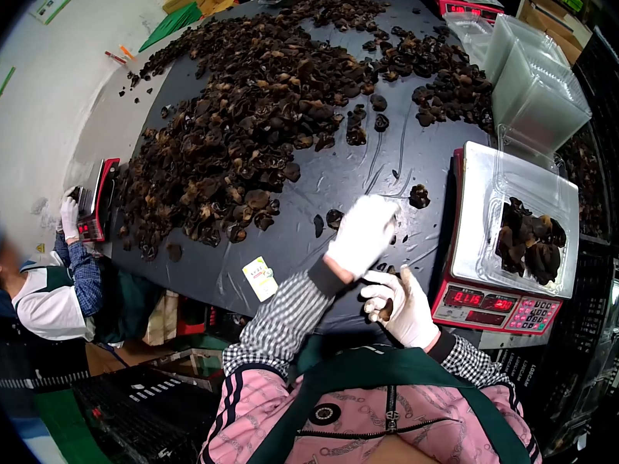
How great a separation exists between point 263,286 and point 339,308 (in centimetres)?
15.8

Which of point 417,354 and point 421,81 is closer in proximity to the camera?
point 417,354

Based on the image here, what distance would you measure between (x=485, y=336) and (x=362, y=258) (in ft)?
1.085

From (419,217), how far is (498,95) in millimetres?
332

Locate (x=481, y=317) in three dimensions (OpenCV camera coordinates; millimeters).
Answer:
(299, 152, 316)

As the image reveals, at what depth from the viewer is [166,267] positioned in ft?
1.806

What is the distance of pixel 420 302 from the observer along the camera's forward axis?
0.321m

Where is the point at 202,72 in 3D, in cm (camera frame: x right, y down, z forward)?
(-38.4, -56.1, 63.4)

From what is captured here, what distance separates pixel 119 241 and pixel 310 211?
2.221 ft

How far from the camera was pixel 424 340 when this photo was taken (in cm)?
29.9

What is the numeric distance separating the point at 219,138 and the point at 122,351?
1.482 meters

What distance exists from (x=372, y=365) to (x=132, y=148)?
100.4cm

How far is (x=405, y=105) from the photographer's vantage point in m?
0.451

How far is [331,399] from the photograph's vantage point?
213 millimetres

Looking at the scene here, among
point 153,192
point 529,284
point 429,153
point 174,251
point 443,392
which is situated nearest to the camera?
point 443,392

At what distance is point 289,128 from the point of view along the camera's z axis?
1.487 feet

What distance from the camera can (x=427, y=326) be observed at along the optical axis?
1.007 ft

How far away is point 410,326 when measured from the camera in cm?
31.8

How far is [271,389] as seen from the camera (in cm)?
25.9

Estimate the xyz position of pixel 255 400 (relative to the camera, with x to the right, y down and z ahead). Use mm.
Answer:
(-68, 208, 234)

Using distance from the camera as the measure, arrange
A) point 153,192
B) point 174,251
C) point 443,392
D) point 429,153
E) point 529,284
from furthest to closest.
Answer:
point 174,251 → point 153,192 → point 429,153 → point 529,284 → point 443,392

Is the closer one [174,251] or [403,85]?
[403,85]

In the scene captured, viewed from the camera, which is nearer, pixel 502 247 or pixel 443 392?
pixel 443 392
